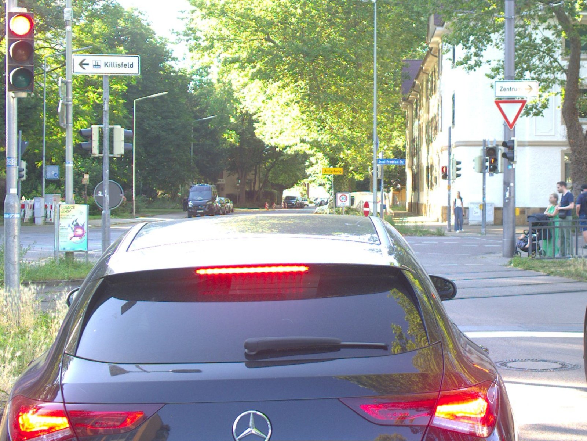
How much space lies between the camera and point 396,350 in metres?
3.90

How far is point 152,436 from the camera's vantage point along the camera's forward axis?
3.58 metres

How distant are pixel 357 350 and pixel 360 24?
62819mm

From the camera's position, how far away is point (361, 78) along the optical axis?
6340 cm

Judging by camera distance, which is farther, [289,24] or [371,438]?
[289,24]

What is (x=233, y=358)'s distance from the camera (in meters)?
3.79

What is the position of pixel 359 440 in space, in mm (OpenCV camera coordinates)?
(194, 643, 3698)

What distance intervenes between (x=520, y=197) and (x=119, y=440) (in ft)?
183

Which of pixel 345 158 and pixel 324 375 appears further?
pixel 345 158

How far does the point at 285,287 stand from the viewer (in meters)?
4.10

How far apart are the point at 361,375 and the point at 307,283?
0.52 m

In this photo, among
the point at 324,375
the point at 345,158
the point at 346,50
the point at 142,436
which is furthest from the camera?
the point at 345,158

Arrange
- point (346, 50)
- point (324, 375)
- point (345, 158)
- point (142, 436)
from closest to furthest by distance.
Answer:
point (142, 436) < point (324, 375) < point (346, 50) < point (345, 158)

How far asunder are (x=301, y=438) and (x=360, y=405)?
204 mm

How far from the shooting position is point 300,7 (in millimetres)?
61365

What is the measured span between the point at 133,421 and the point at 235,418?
292 millimetres

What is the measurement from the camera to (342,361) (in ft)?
12.4

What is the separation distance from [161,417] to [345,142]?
59165mm

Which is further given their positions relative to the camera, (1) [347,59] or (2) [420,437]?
(1) [347,59]

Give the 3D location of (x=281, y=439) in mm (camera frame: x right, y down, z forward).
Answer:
(-35, 625, 3629)

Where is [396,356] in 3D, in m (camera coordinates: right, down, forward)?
(0.32, 0.42, 3.89)

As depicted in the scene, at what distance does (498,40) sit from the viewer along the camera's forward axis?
158ft

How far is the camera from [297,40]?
6367 cm
